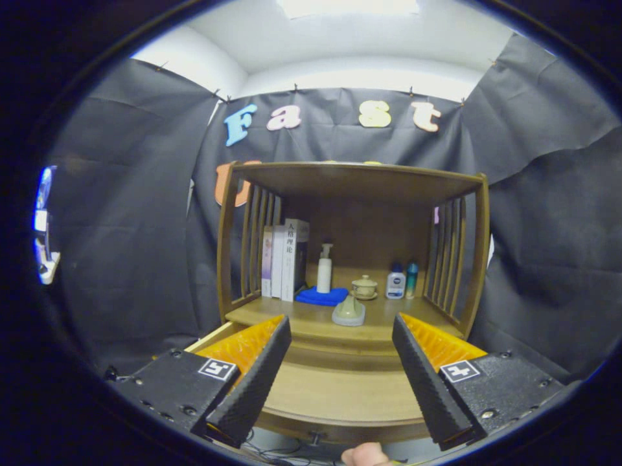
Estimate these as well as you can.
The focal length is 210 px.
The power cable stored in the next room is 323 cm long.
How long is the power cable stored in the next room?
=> 323 cm
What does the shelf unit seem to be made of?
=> It seems to be made of wood.
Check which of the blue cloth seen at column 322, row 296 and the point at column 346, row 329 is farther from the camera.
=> the blue cloth seen at column 322, row 296
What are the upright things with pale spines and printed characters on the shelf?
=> Books
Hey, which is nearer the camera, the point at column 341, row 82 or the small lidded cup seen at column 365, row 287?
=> the small lidded cup seen at column 365, row 287
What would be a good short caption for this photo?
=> A two-fingered gripper faces a wooden shelf unit holding a few household items, with dark curtains around it.
